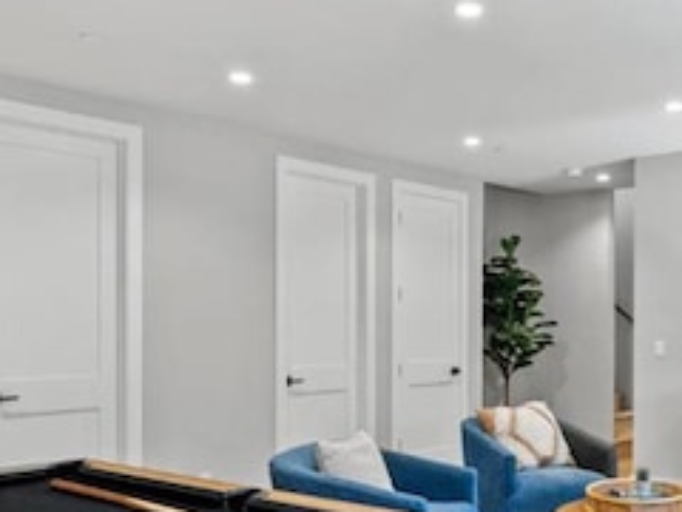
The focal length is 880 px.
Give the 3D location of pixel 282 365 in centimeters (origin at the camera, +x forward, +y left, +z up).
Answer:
(571, 34, -70)

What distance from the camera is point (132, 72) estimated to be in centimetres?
459

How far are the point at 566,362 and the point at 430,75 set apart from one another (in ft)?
15.3

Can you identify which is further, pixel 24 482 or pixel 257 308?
pixel 257 308

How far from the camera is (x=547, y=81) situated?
430 centimetres

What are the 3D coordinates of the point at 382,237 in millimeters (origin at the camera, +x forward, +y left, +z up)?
(6358, -323, 121)

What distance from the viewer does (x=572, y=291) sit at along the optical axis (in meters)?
8.26

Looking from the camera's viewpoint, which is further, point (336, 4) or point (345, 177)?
point (345, 177)

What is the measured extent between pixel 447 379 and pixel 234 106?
2.69 meters

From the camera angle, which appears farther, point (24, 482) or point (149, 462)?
point (149, 462)

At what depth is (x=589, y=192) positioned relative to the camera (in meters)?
8.14

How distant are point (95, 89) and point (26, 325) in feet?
4.10

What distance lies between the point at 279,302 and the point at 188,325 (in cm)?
65

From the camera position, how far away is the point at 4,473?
3056 mm

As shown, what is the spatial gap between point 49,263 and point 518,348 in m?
4.22

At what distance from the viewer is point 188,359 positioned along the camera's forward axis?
5.31m

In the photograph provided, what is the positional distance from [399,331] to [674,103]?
2.64 metres

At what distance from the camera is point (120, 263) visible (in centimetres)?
512

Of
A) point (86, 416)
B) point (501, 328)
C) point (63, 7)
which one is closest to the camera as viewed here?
point (63, 7)

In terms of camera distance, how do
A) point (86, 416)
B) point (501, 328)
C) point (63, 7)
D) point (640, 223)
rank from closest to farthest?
point (63, 7), point (86, 416), point (640, 223), point (501, 328)

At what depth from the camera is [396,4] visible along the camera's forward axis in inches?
134

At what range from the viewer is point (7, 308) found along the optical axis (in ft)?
15.5

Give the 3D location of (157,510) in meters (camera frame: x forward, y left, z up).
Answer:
(2.39, 0.46, -0.67)
